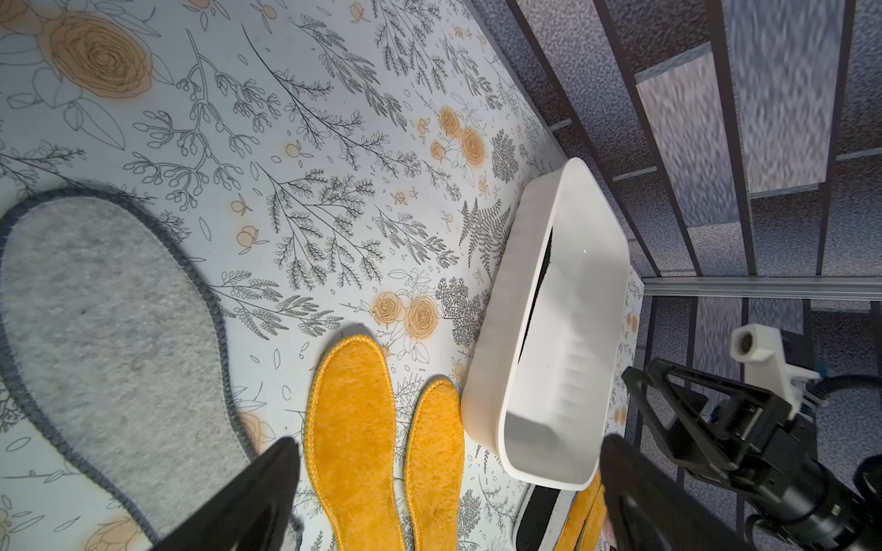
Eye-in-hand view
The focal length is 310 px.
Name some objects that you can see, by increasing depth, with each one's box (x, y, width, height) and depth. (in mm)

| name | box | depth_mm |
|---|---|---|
| gray felt insole | [0, 197, 248, 339] | 159 |
| yellow insole | [305, 335, 100, 216] | 248 |
| yellow insole | [405, 378, 59, 173] | 306 |
| black insole | [514, 485, 46, 66] | 433 |
| white plastic container | [462, 158, 167, 332] | 443 |
| yellow insole | [555, 471, 47, 80] | 515 |
| yellow insole | [577, 471, 30, 80] | 543 |

